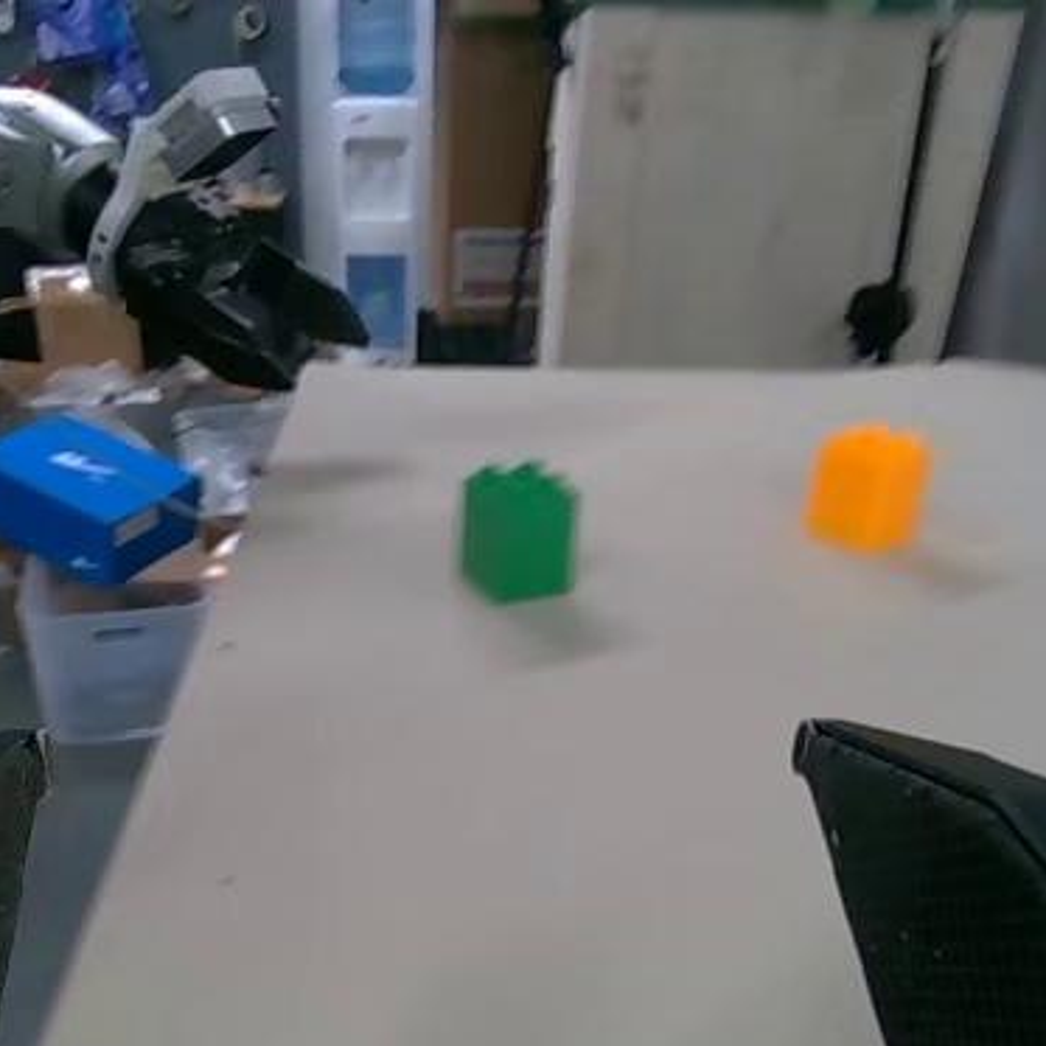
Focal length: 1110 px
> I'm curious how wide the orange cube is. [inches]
Best guess: 1.6 in.
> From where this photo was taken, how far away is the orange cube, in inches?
Estimated at 17.1 in.
